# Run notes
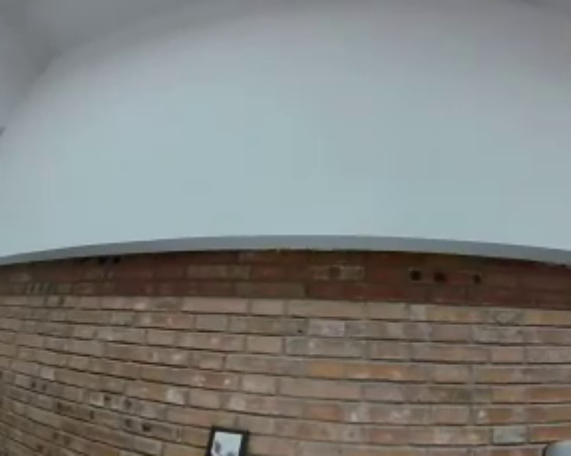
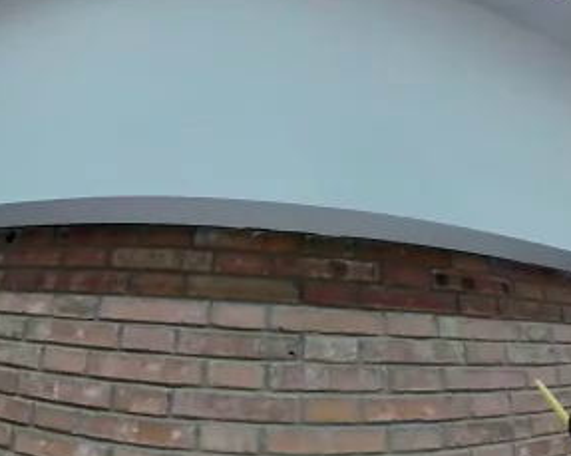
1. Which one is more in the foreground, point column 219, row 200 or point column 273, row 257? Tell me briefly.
I'd say point column 219, row 200.
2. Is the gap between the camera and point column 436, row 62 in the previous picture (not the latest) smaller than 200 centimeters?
Yes.
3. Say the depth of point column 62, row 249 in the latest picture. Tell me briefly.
Roughly 63.1 centimeters from the viewpoint.
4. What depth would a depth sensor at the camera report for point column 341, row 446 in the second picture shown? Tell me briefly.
That's 43.3 centimeters.
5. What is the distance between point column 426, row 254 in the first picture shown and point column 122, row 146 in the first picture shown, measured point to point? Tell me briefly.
Straight line: 121.0 centimeters.
